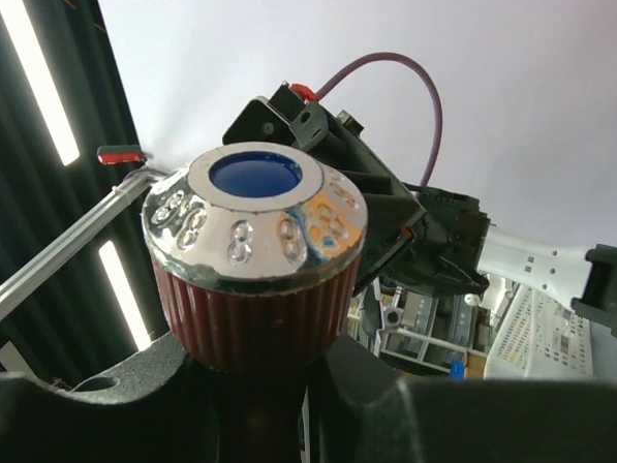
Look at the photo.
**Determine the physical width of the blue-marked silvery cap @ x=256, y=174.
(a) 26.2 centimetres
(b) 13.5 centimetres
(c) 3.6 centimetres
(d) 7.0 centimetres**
(c) 3.6 centimetres

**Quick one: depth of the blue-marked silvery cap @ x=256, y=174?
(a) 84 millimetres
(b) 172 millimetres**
(a) 84 millimetres

